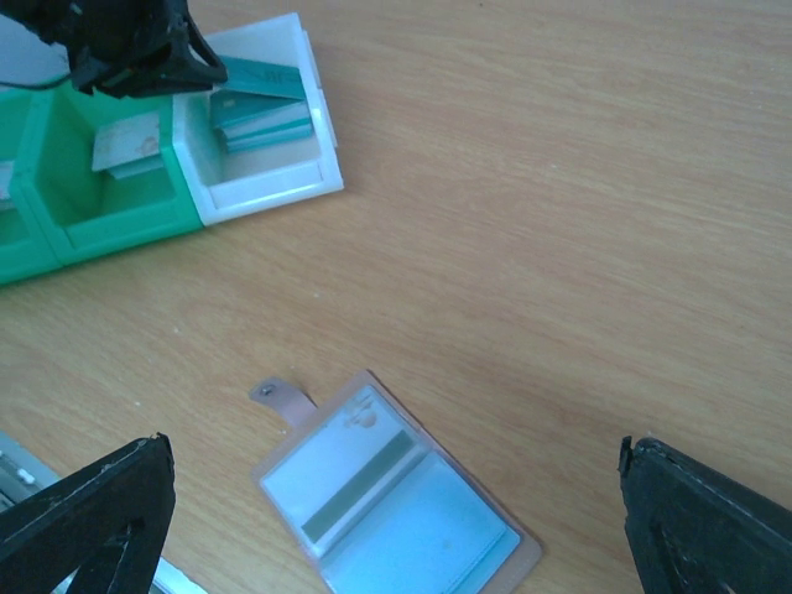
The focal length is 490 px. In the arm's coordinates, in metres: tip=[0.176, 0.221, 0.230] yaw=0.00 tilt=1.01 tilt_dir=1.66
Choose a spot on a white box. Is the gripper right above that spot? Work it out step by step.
White box: at (245, 182)
Spot straight below the gripper: (449, 548)
Error right in the image ≈ -0.147 m
Error up in the image ≈ 0.258 m
Image right, in the arm's axes = (cos(yaw), sin(yaw)) = (cos(0.00), sin(0.00)) = (1.000, 0.000)
Image up, in the arm's axes = (-sin(yaw), cos(yaw)) = (0.000, 1.000)
Move = error right × image right + error up × image up = -0.147 × (1.000, 0.000) + 0.258 × (0.000, 1.000) = (-0.147, 0.258) m
Target = tip + move = (0.176, 0.221) + (-0.147, 0.258) = (0.029, 0.479) m
Distance to move = √((-0.147)² + 0.258²) = 0.297 m
Lined up (within 0.02 m)? 0.297 ≥ 0.02, so no
